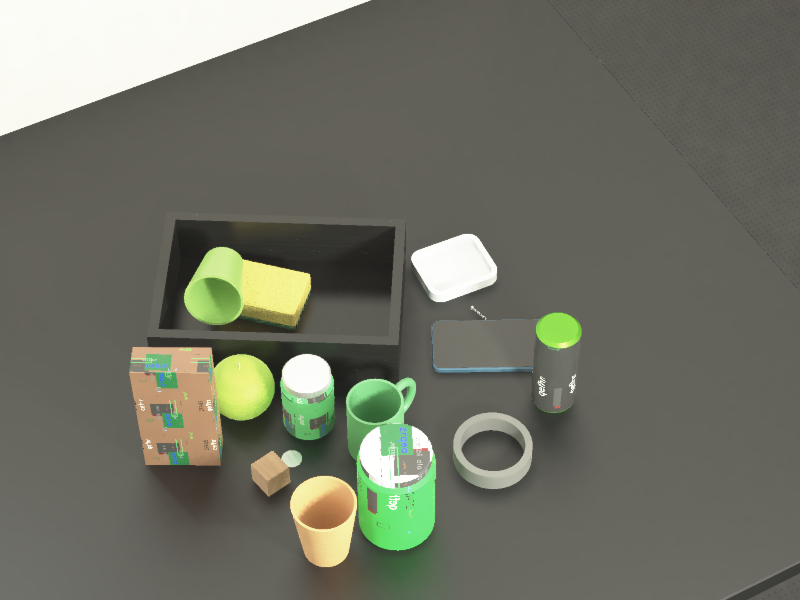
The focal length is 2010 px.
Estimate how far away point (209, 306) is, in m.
2.461
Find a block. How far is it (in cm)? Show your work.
Position in the image: (270, 473)
Opposite edges: (260, 458), (280, 488)
Size in the image = √((280 − 260)² + (488 − 458)²) = 36 px
Physical size ≈ 4.3 cm
Distance from the camera = focal length × physical size ÷ size in the image = 2010 × 4.3 ÷ 36 = 240.1 cm
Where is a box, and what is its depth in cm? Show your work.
Position in the image: (176, 405)
Opposite edges: (136, 411), (217, 400)
Size in the image = √((217 − 136)² + (411 − 400)²) = 82 px
Physical size ≈ 9.6 cm
Distance from the camera = focal length × physical size ÷ size in the image = 2010 × 9.6 ÷ 82 = 235.3 cm
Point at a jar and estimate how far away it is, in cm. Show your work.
Position in the image: (396, 486)
Opposite edges: (358, 486), (434, 486)
Size in the image = 434 − 358 = 76 px
Physical size ≈ 8.4 cm
Distance from the camera = focal length × physical size ÷ size in the image = 2010 × 8.4 ÷ 76 = 222.2 cm
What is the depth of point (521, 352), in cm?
246.5
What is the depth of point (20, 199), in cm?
264.2
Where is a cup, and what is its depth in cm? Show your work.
Position in the image: (217, 288)
Opposite edges: (214, 248), (214, 324)
Size in the image = 324 − 248 = 76 px
Physical size ≈ 9.4 cm
Distance from the camera = focal length × physical size ÷ size in the image = 2010 × 9.4 ÷ 76 = 248.6 cm
